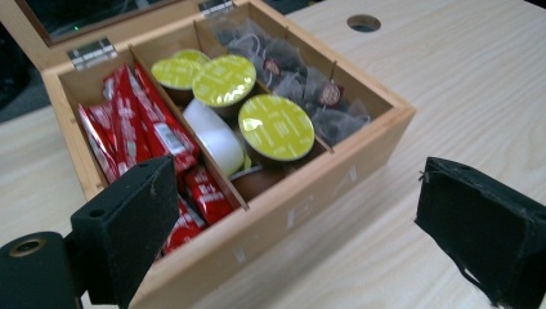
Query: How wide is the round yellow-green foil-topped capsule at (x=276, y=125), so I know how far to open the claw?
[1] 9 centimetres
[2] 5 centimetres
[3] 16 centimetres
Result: 2
